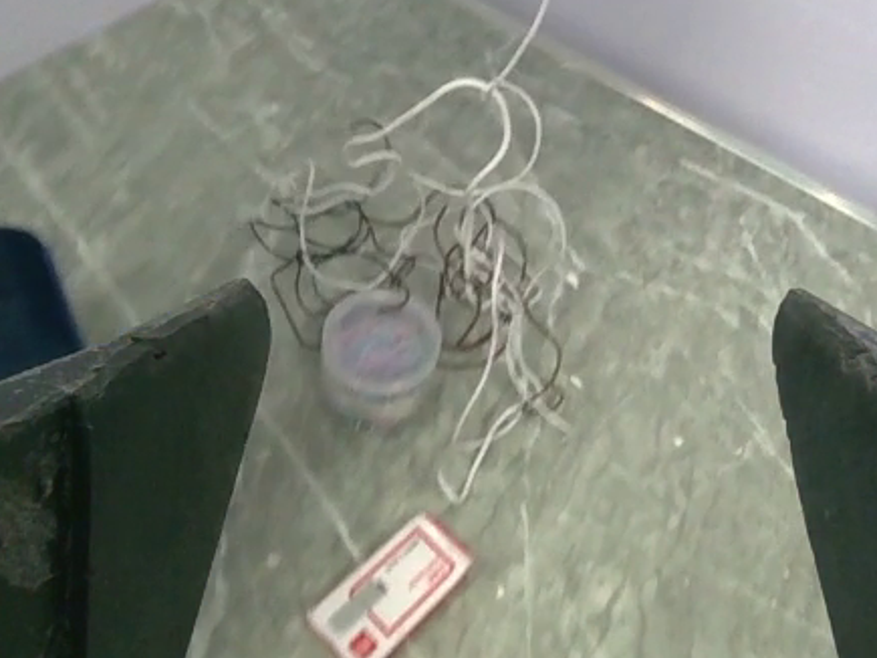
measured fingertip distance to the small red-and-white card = 11.6 in
